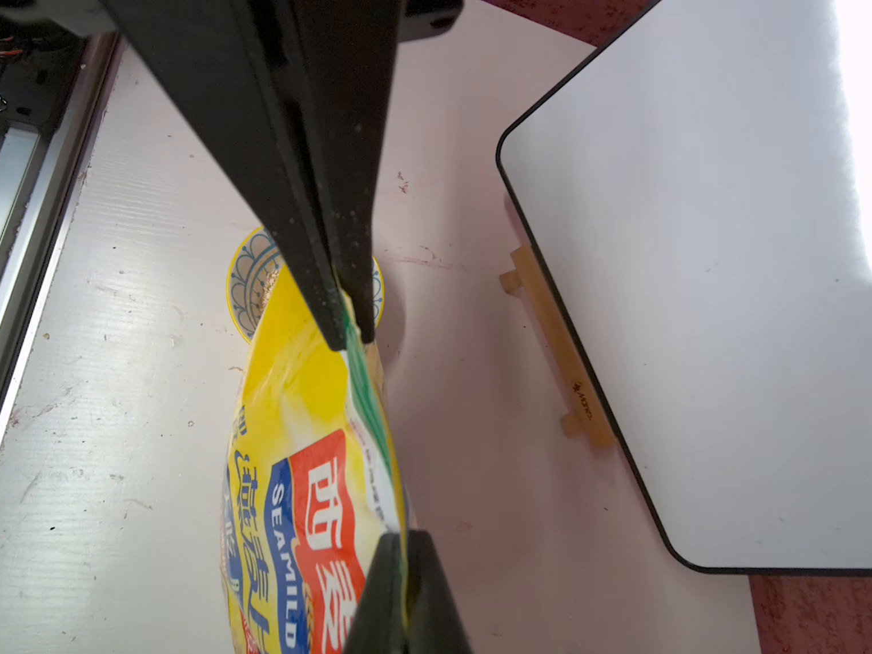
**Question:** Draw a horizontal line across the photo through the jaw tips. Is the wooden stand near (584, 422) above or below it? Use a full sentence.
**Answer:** The wooden stand near (584, 422) appears above the jaw tips in the photo.

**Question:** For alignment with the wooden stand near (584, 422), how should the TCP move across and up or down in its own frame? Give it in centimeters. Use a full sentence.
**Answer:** Move the gripper 16.9 cm to the right and 14.0 cm down.

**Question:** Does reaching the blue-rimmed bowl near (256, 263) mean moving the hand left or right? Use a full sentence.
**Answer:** Aligning the TCP with the blue-rimmed bowl near (256, 263) requires a shift to the left.

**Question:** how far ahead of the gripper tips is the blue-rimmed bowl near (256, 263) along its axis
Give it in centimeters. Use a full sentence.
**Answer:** Counting only the direction the gripper points, the blue-rimmed bowl near (256, 263) is ahead of the jaw tips by 24.3 cm.

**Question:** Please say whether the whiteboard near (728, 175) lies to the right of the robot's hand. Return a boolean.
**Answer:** True

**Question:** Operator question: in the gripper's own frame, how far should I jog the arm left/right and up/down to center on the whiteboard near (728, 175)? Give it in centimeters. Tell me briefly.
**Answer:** You'd move 23.8 cm to the right and 6.0 cm up.

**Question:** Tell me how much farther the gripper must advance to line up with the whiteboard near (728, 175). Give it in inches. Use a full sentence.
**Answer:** Counting only the direction the gripper points, the whiteboard near (728, 175) is ahead of the jaw tips by 9.5 in.

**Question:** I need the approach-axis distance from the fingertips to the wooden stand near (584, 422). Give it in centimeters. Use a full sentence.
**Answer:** Moving straight along its axis, the tool tip reaches the level of the wooden stand near (584, 422) after 22.7 cm.

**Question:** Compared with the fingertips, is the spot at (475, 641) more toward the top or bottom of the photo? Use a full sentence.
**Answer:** The spot at (475, 641) is nearer the bottom of the photo than the fingertips.

